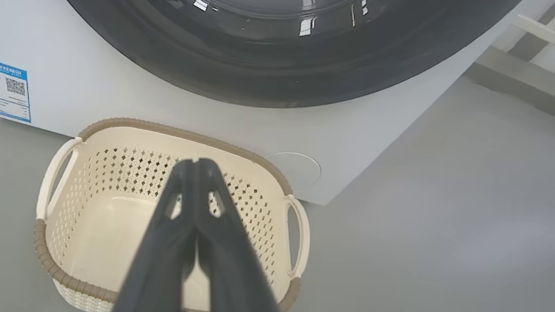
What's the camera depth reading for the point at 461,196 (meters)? 0.851 meters
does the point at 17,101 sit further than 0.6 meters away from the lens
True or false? false
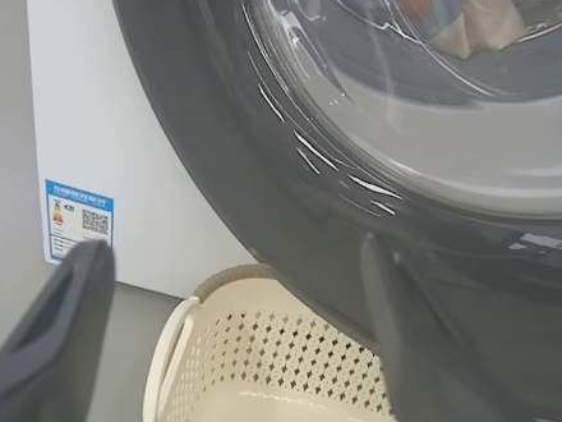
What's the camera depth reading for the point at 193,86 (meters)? 0.406 meters
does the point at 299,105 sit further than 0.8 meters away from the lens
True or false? false
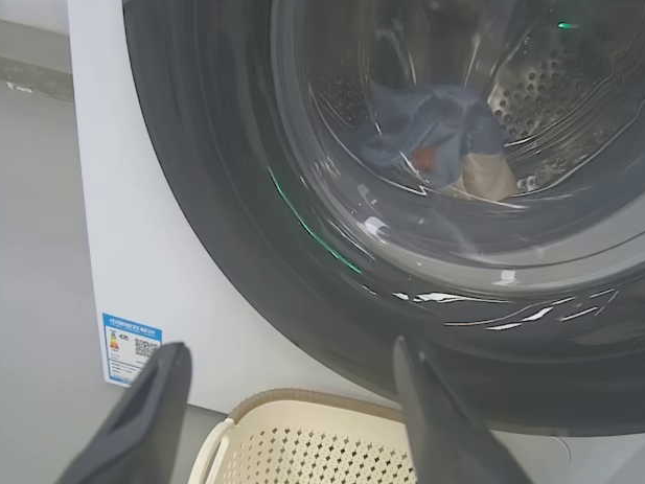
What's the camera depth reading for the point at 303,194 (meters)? 0.387 meters
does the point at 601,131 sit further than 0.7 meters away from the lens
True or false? false
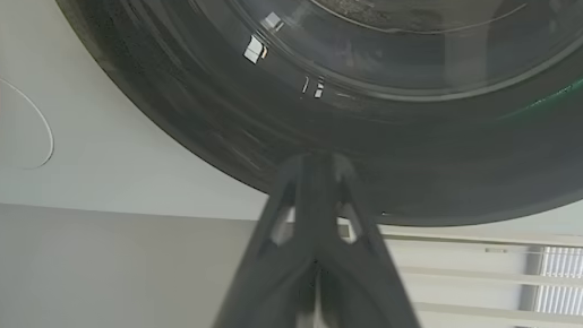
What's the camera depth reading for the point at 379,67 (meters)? 0.361 meters
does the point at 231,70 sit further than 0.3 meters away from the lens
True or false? true
